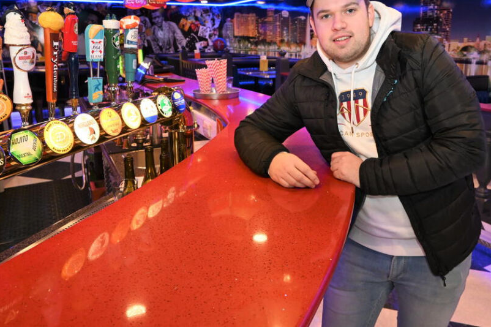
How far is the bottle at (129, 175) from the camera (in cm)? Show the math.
Edges: (129, 154), (127, 194)
Physical span: about 14.7 cm
Span in pixels = sqrt((129 - 127)^2 + (194 - 154)^2) = 40 px
Focal length: about 380 px
Depth = focal length * physical span / span in pixels = 380 * 14.7 / 40 = 139.7 cm
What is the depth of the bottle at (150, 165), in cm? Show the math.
Edges: (148, 145), (145, 183)
Physical span: about 14.7 cm
Span in pixels = sqrt((148 - 145)^2 + (183 - 145)^2) = 38 px
Depth = focal length * physical span / span in pixels = 380 * 14.7 / 38 = 147.0 cm
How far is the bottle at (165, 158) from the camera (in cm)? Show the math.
Edges: (164, 137), (164, 172)
Physical span: about 13.5 cm
Span in pixels = 172 - 137 = 35 px
Depth = focal length * physical span / span in pixels = 380 * 13.5 / 35 = 146.6 cm
